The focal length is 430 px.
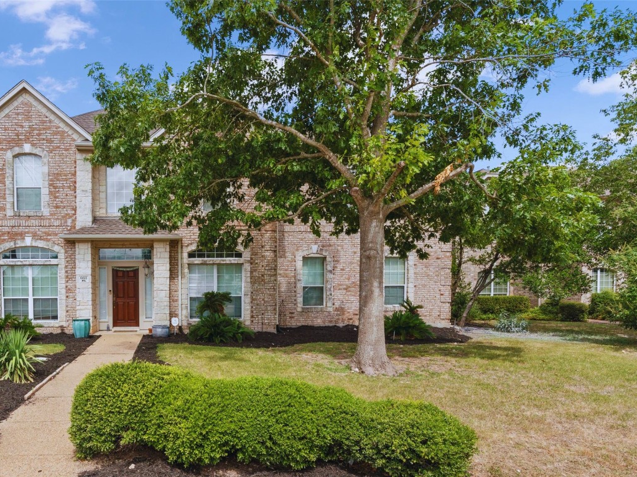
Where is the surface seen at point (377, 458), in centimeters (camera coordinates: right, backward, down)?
(66, -481, 244)

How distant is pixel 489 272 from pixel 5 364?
1604cm

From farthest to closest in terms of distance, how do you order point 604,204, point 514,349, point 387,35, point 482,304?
point 482,304 → point 604,204 → point 514,349 → point 387,35

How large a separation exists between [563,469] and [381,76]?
7243mm

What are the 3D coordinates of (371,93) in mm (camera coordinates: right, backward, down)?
(1170, -9571, -3205)

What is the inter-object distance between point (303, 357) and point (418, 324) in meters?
5.18

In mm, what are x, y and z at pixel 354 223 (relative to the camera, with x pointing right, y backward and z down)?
(1049, -12546, -423)

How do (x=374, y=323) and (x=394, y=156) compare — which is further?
(x=374, y=323)

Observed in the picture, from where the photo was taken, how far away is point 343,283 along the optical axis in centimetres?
1632

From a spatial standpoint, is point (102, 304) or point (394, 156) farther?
point (102, 304)

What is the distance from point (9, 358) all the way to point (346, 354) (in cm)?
775

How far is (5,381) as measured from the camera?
8.25 meters

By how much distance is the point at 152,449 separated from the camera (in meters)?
5.34

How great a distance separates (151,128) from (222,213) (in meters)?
2.50

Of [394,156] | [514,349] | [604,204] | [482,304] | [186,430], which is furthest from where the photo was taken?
[482,304]

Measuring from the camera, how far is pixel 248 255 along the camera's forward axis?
15.1 m

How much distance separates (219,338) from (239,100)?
718 centimetres

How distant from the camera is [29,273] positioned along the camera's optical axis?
46.5 feet

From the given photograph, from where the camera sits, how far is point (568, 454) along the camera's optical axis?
19.3 feet

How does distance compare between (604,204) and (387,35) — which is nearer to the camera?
(387,35)

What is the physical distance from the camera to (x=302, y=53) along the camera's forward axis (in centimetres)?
1099

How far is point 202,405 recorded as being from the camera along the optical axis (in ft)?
16.6

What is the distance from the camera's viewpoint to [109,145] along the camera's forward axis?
10.1 m
